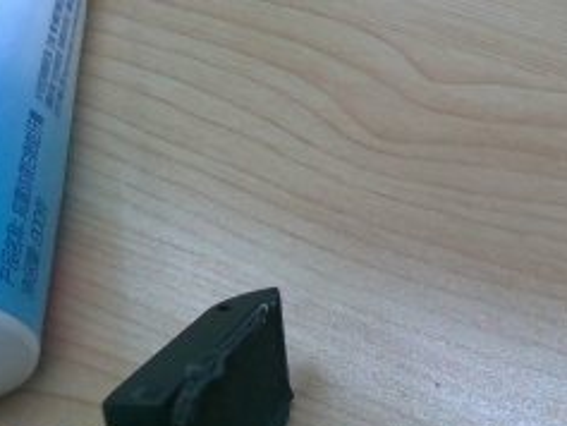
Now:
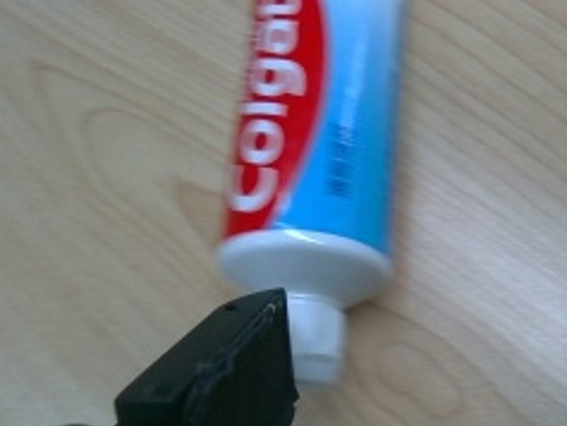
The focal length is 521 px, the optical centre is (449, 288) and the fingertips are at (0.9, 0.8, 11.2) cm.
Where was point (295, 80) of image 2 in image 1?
out of view
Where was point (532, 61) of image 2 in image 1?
[230, 96]
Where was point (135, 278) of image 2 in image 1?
out of view
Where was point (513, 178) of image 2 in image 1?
[211, 212]
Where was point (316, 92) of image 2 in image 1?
out of view
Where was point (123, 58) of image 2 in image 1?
out of view
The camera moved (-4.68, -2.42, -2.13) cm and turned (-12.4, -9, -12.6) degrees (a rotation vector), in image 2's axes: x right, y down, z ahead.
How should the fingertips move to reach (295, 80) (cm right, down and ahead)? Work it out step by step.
Match in image 1: out of view, so can't triangulate
Estimated depth ≈ 11.9 cm
Right of the camera = (x − centre x) × depth ÷ focal length = (295 − 449) × 11.9 ÷ 521 = -3.5 cm
Down from the camera = (y − centre y) × depth ÷ focal length = (80 − 288) × 11.9 ÷ 521 = -4.8 cm
Offset = (right, down, depth) − fingertips = (-3.5, -4.8, 11.9) − (0.9, 0.8, 11.2) = (-4.4, -5.6, 0.7) cm
Between the fingers? no
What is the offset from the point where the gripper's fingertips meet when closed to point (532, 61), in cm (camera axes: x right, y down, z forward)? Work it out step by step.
Match in image 1: (230, 96)
Lens distortion: small
Corrected for the turn = (230, 96) rotated by (12.4, 9, 12.6) degrees = (363, -71)
Parallax in x = 363 − 532 = -169 px
Pixels from centre = 363 − 449 = -86 px
Depth = (focal length × move right − pixels from centre × move ahead) ÷ parallax = (521 × (-4.68) − (-86) × (-2.13)) ÷ (-169) = (-2438.28 − 183.18) ÷ (-169) = -2621.46 ÷ (-169) = 15.5 cm
Right of the camera = (x − centre x) × depth ÷ focal length = (532 − 449) × 15.5 ÷ 521 = 2.5 cm
Down from the camera = (y − centre y) × depth ÷ focal length = (61 − 288) × 15.5 ÷ 521 = -6.8 cm
Offset = (right, down, depth) − fingertips = (2.5, -6.8, 15.5) − (0.9, 0.8, 11.2) = (1.6, -7.6, 4.3) cm
Between the fingers? no
